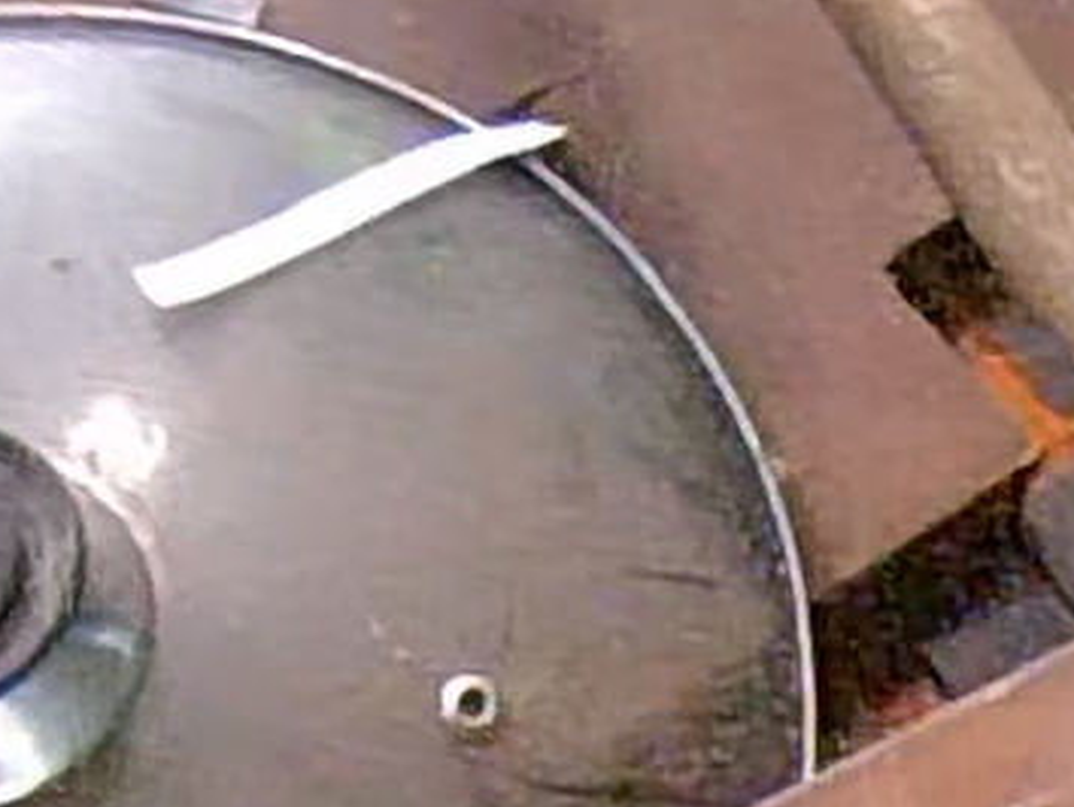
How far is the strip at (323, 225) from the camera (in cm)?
37.4
